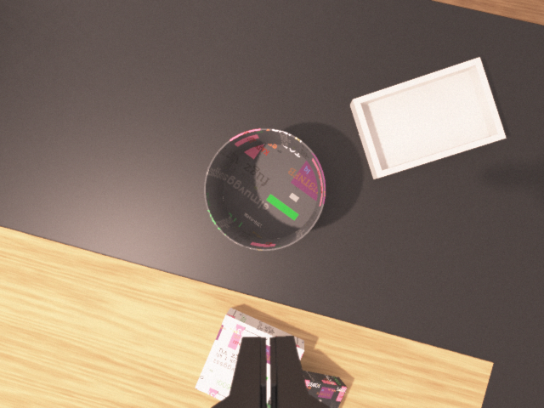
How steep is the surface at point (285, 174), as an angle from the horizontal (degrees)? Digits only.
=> 0
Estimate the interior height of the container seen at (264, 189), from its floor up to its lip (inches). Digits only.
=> 2.7
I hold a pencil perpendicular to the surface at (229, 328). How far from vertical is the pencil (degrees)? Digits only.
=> 0
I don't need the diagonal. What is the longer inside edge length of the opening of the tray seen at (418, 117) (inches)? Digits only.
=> 5.0
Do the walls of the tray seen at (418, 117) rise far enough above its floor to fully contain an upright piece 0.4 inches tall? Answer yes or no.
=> Yes.
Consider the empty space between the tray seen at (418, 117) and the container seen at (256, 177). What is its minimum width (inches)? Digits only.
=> 2.4
